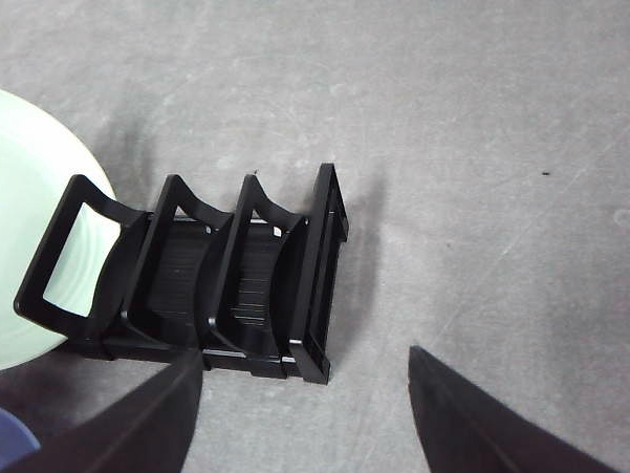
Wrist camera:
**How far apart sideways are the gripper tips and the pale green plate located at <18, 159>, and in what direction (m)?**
Left: 0.218 m

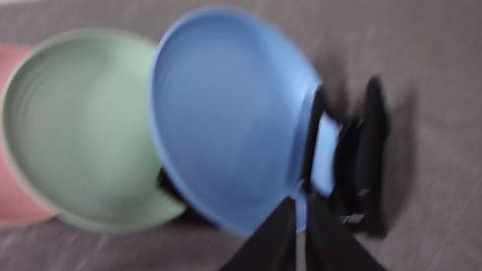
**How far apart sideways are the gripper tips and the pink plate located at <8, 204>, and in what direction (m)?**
Left: 0.291 m

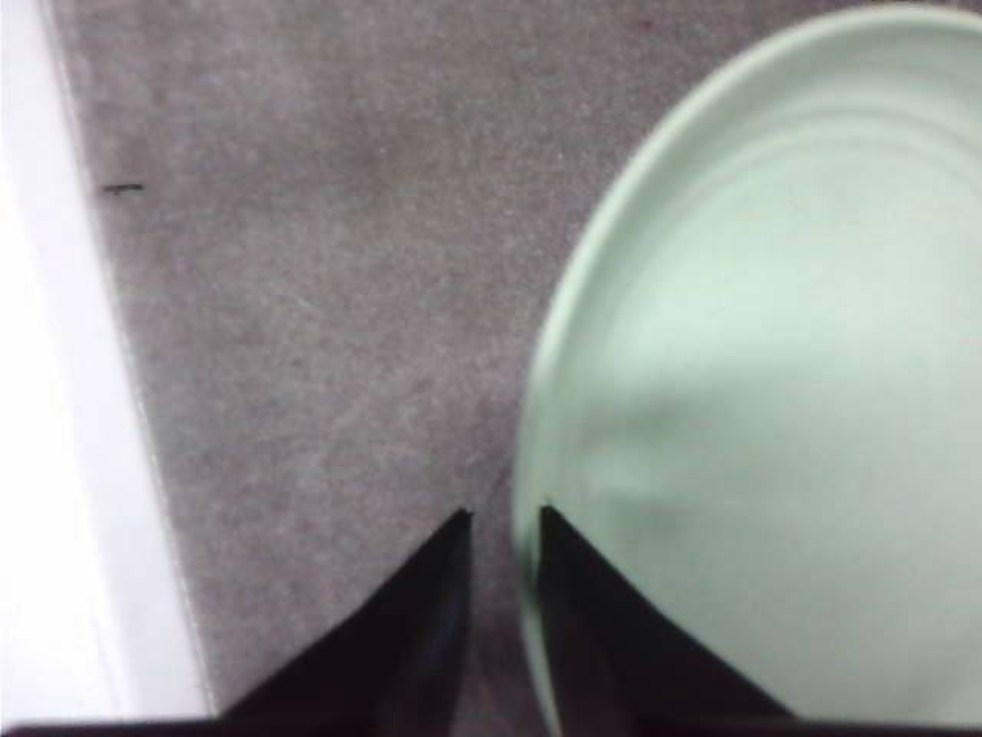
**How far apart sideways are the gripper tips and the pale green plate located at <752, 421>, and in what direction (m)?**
Right: 0.056 m

